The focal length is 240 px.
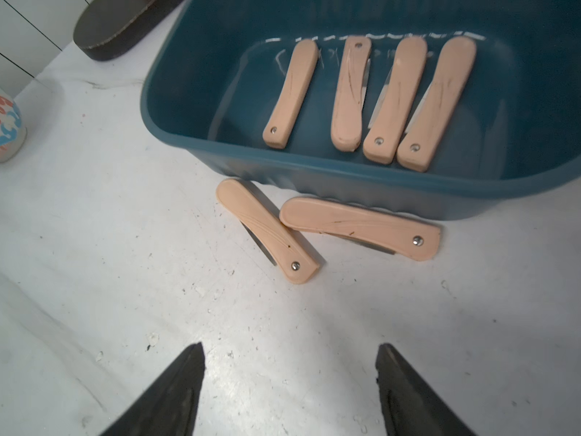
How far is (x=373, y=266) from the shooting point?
0.502 ft

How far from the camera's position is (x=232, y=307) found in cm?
16.9

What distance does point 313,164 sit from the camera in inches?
4.53

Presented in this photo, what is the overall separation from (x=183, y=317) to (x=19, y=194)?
272mm

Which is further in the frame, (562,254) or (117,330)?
(117,330)

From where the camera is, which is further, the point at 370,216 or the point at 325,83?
the point at 325,83

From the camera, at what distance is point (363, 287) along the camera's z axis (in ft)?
0.493

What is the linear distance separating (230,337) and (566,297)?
187 mm

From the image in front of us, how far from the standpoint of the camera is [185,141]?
0.465ft

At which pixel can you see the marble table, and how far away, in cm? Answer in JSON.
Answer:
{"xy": [101, 226], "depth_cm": 22.8}

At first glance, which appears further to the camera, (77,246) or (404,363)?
(77,246)

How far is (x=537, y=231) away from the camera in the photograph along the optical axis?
136 mm

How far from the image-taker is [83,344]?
0.630ft

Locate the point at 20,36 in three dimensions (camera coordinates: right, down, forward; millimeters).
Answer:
(-399, -250, 359)

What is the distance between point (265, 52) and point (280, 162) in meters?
0.173

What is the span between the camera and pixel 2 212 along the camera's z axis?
27.8 cm

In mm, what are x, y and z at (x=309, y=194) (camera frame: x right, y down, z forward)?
(14, -16, 178)

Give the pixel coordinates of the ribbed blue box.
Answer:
(365, 188)

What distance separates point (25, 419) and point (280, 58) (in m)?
0.344
